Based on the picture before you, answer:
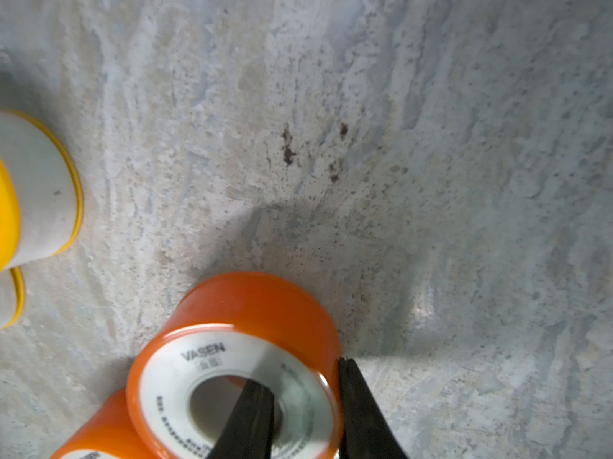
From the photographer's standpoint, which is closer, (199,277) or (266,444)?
(266,444)

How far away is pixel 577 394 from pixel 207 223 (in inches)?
5.71

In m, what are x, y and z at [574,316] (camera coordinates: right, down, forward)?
(0.089, 0.027, 0.088)

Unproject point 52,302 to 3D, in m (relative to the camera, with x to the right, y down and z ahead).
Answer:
(-0.117, 0.031, 0.116)

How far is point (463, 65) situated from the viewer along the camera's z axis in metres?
0.07

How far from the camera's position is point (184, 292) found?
4.16 inches

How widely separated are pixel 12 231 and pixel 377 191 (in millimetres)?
122

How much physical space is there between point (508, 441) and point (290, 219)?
4.57 inches

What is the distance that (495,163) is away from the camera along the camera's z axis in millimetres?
80

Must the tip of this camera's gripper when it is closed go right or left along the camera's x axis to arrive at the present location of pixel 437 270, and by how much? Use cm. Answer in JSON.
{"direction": "right", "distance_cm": 4.6}

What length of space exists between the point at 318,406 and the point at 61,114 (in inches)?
5.11

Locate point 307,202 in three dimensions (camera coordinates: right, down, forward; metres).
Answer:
(0.000, -0.009, 0.090)

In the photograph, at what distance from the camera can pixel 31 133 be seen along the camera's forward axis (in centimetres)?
8.8

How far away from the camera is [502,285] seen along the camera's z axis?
8.8cm

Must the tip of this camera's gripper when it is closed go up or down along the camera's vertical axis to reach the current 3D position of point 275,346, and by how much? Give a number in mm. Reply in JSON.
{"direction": "up", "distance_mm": 21}

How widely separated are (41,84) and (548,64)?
0.543ft

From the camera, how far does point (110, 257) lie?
0.348 feet

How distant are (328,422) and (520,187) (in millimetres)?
86

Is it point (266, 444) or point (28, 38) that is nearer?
point (266, 444)

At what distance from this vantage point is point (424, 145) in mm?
81

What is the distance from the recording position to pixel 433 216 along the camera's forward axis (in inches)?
3.37

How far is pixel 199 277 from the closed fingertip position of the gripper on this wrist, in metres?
0.05

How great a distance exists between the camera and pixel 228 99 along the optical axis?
0.09 m

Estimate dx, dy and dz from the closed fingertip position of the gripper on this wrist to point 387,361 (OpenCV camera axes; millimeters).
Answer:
(33, -3, 5)
